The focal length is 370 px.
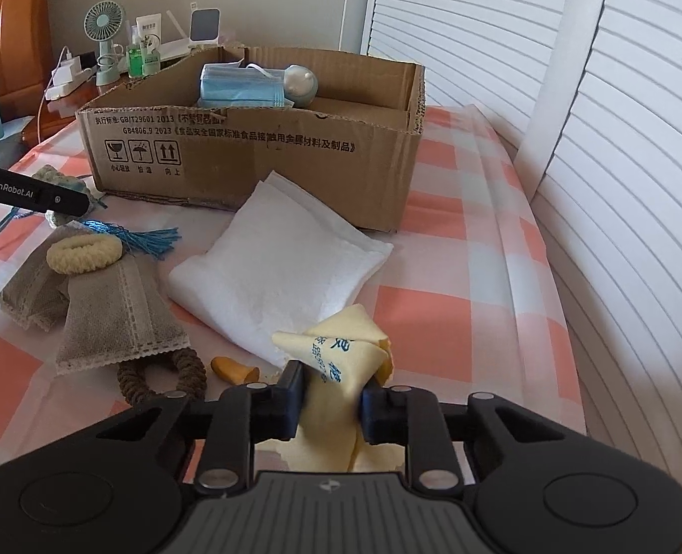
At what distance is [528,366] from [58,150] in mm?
487

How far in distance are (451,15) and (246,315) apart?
62.5cm

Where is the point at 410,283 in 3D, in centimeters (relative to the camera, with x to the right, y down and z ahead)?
(4.2, 0.4, 22.3)

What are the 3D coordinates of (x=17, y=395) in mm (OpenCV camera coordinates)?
(-173, 63, 136)

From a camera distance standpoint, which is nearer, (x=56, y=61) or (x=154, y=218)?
(x=154, y=218)

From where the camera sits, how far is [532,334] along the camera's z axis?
20.2cm

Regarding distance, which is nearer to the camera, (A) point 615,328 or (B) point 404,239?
(B) point 404,239

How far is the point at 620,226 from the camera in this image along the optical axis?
10.43 inches

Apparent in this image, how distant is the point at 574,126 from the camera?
0.981ft

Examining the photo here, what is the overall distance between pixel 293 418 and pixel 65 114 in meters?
0.78

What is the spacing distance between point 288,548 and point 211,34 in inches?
34.27

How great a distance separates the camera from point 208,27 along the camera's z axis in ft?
2.09

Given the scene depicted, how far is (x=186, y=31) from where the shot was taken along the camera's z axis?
0.79 metres

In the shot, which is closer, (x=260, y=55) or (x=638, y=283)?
(x=638, y=283)

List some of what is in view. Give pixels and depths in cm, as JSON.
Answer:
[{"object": "box", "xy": [252, 152], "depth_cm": 22.1}, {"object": "yellow cloth", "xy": [337, 352], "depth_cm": 11.8}, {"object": "brown scrunchie", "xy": [162, 377], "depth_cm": 16.1}, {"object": "cream scrunchie", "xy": [84, 252], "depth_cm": 17.1}, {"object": "blue tassel", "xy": [152, 239], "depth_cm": 22.7}]

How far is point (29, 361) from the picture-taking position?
15.1 centimetres

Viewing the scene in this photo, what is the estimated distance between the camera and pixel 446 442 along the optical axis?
0.07 m

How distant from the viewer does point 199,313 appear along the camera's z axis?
0.18m
